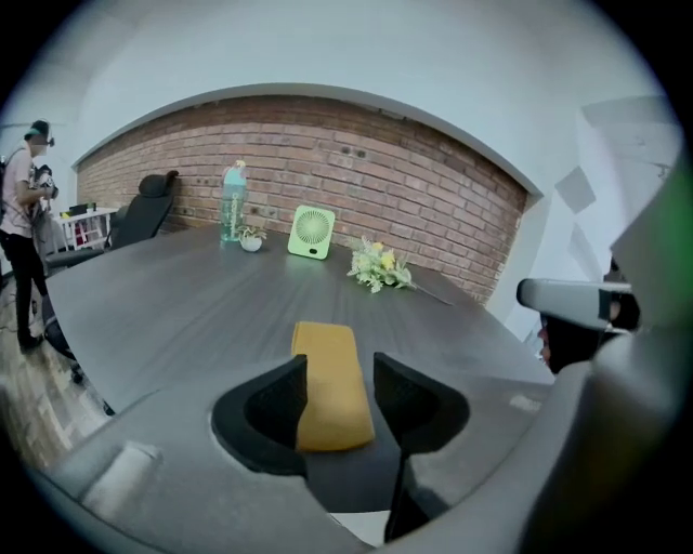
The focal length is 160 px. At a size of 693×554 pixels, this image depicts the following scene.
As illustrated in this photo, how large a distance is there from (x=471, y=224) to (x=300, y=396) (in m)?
1.047

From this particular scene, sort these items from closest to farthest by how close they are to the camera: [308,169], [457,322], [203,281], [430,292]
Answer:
1. [203,281]
2. [457,322]
3. [430,292]
4. [308,169]

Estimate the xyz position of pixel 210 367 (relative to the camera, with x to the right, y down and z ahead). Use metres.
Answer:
(-0.143, 0.099, 0.132)

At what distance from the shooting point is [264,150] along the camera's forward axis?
0.637 meters

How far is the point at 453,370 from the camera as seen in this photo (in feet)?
0.674

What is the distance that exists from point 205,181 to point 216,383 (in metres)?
1.066

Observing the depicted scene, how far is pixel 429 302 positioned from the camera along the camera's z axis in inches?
16.86

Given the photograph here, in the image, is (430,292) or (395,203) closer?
(430,292)

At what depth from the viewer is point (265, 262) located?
1.373ft

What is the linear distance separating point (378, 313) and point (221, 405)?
0.994 feet

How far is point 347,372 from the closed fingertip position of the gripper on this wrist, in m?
0.075

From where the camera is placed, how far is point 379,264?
45.2 cm

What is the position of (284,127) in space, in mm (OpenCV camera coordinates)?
(-287, -709, 595)

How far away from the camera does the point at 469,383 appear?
0.182 m

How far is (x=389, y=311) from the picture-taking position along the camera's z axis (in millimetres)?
338

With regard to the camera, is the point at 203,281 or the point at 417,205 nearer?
the point at 203,281

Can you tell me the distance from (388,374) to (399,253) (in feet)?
2.631

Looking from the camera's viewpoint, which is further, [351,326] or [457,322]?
[457,322]

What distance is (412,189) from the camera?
0.703 meters

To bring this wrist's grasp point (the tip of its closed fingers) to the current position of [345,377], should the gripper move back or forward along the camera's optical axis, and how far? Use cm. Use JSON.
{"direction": "forward", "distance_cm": 4.7}

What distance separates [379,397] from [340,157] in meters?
0.843

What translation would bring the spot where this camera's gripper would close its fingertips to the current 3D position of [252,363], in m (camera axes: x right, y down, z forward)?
(-0.111, 0.046, 0.047)

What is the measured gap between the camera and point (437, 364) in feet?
0.707

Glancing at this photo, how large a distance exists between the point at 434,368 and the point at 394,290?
259mm

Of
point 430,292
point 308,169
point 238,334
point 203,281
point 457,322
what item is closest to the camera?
point 238,334

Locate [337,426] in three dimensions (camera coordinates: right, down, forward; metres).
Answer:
(-0.006, 0.128, 0.108)

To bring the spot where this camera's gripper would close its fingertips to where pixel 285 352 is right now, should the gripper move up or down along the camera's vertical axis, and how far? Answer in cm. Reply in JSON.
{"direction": "down", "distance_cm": 4.2}
